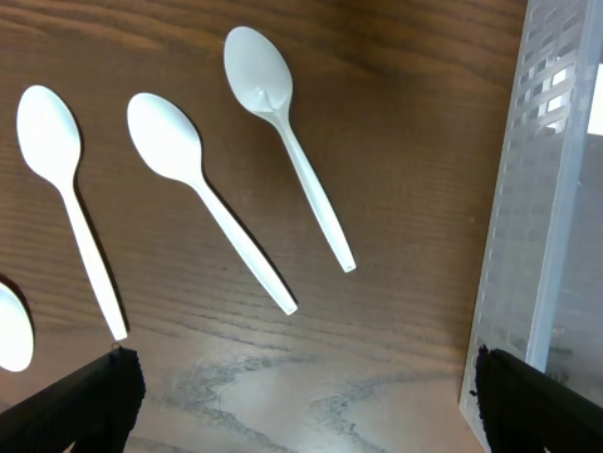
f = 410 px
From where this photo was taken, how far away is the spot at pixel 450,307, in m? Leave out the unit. 0.262
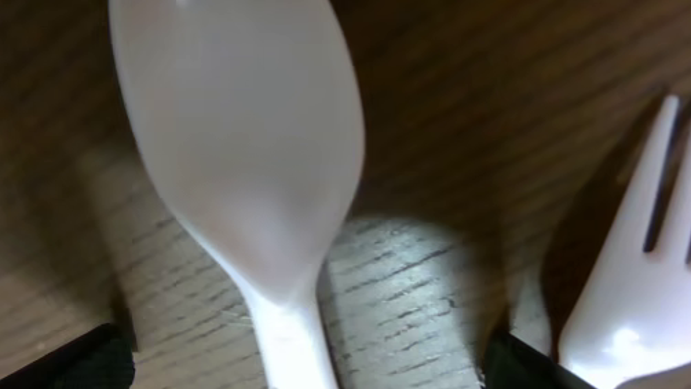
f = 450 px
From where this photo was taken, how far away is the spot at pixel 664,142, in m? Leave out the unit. 0.073
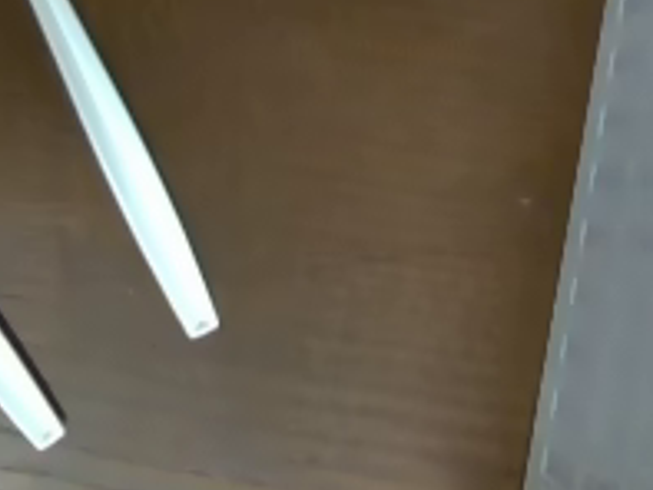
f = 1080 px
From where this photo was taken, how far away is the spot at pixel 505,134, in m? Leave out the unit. 0.277
